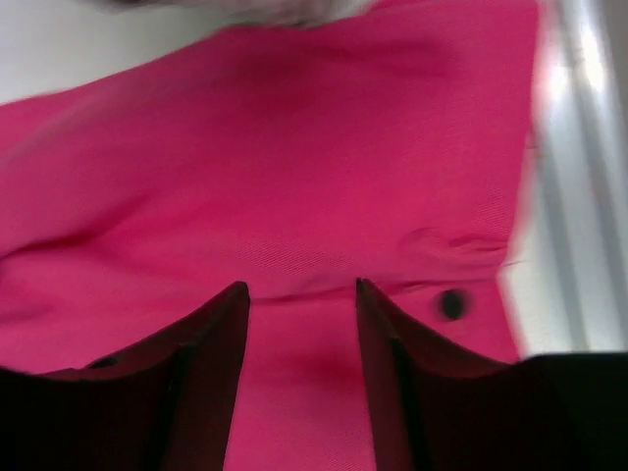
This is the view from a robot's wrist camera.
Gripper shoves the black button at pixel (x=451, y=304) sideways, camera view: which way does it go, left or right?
right
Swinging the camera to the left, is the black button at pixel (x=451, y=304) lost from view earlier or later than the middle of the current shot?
earlier
